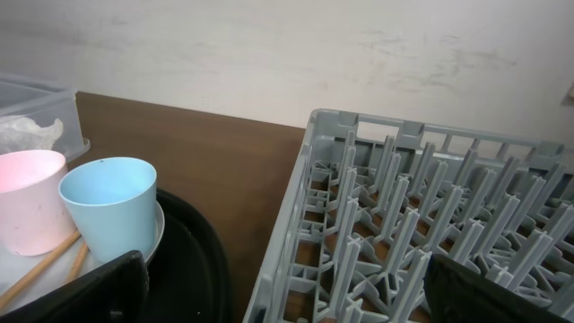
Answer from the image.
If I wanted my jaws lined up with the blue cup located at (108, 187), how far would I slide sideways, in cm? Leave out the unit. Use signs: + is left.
18.6
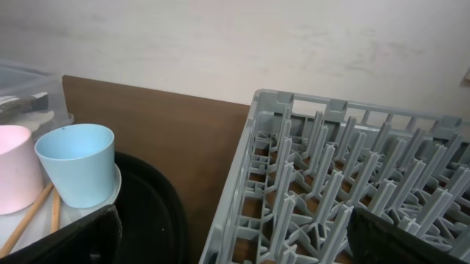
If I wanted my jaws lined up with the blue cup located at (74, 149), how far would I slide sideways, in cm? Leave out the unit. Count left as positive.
19.9
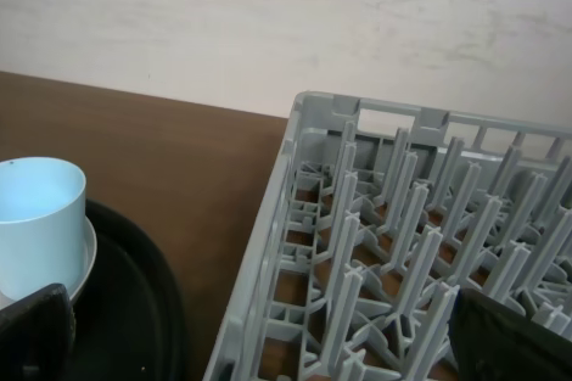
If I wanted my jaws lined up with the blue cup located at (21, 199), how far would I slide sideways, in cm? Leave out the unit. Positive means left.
18.6
